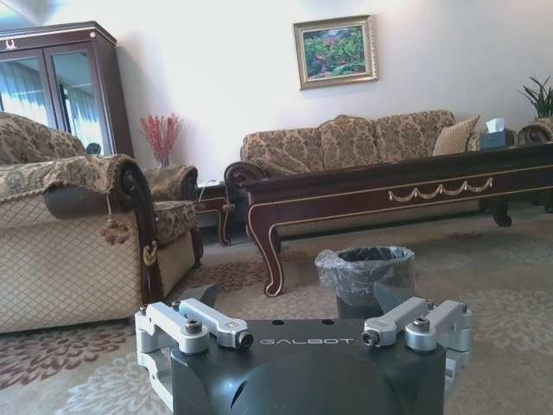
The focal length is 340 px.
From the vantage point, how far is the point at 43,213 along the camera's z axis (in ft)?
3.771

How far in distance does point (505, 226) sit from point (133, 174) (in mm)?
2223

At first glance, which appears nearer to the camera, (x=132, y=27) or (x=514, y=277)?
(x=514, y=277)

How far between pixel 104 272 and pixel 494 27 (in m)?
4.131

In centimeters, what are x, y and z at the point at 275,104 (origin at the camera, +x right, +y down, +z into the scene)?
(-2.4, -110.5, 348.0)

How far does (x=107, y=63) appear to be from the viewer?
315.3 cm

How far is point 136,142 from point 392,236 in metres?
2.681

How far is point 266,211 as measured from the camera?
4.733 ft

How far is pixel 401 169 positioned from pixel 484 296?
56.6 centimetres

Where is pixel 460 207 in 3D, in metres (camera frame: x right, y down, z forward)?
(1.391, -0.033, 2.578)

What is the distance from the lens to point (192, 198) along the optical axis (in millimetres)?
2133

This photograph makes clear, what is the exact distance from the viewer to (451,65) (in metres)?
3.442

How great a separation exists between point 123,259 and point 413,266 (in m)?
1.024

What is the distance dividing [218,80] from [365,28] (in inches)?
62.11

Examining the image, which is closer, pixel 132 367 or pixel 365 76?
pixel 132 367

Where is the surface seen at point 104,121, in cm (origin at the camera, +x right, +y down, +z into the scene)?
(-156.6, -82.4, 307.2)

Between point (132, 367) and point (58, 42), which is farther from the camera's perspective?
point (58, 42)

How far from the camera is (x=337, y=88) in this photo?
3471 mm

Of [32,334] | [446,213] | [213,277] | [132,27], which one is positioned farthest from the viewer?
[132,27]

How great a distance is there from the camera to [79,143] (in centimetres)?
209.0

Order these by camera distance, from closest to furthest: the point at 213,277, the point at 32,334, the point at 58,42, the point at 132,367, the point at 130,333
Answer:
the point at 132,367 < the point at 130,333 < the point at 32,334 < the point at 213,277 < the point at 58,42

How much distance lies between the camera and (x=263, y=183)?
1.355m

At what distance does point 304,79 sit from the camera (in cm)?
344.9
